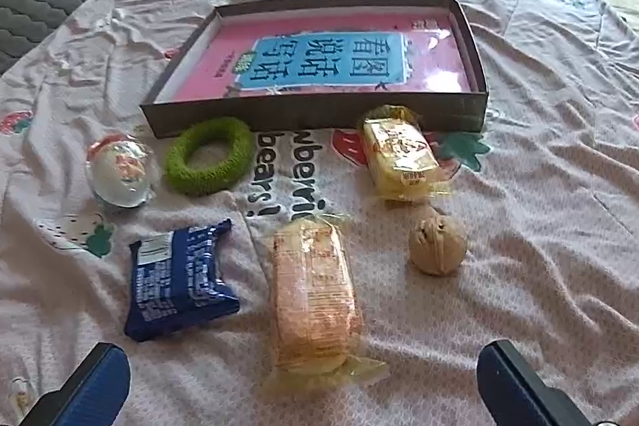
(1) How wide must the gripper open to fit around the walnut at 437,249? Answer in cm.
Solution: approx. 3 cm
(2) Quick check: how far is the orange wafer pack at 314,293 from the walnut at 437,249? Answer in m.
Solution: approx. 0.07 m
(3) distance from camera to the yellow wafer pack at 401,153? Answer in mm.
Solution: approx. 265 mm
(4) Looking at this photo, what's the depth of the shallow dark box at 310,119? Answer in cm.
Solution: approx. 34 cm
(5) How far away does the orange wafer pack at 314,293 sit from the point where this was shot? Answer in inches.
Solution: approx. 8 in
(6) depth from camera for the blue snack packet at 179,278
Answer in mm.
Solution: approx. 229 mm
